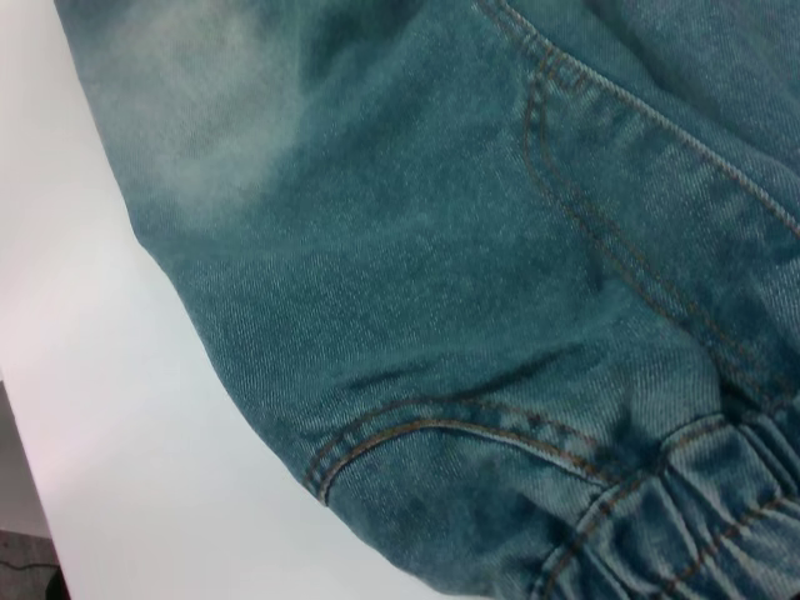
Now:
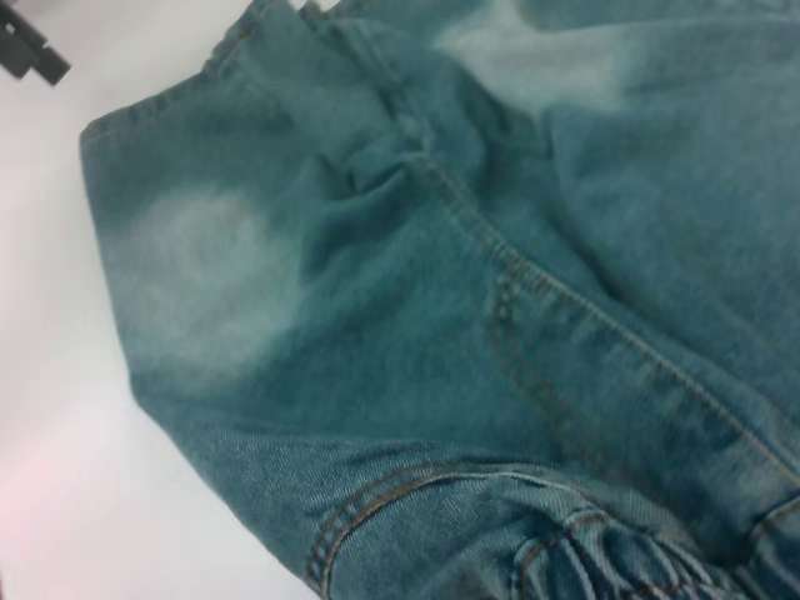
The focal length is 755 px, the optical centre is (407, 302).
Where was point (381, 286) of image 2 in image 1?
[394, 92]
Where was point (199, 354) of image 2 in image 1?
[197, 177]
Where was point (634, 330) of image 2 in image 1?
[688, 129]
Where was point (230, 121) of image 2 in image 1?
out of view
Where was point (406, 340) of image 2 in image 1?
[425, 153]
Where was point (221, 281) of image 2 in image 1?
[213, 94]
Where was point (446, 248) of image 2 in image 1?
[467, 41]
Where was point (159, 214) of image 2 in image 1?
[135, 18]
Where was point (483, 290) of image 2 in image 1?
[511, 91]
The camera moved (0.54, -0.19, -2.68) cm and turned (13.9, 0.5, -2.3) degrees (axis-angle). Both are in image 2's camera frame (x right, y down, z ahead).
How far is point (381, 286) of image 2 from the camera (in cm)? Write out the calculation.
Same point in image 1: (394, 92)
Lens distortion: small
Without the rotation = (394, 92) rotated by (-13.9, -0.5, 2.3) degrees = (392, 280)
Disparity in x = 392 − 381 = 11 px
Pixels from centre = 392 − 407 = -15 px
Depth = (focal length × move right − pixels from centre × move ahead) ÷ disparity = (755 × 0.54 − (-15) × (-2.68)) ÷ 11 = (407.7 − 40.2) ÷ 11 = 367.5 ÷ 11 = 33.4 cm
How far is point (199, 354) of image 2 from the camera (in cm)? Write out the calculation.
Same point in image 1: (197, 177)
Lens distortion: small
Without the rotation = (197, 177) rotated by (-13.9, -0.5, 2.3) degrees = (194, 353)
Disparity in x = 194 − 199 = -5 px, too small to triangulate
Estimated depth ≈ 35.5 cm
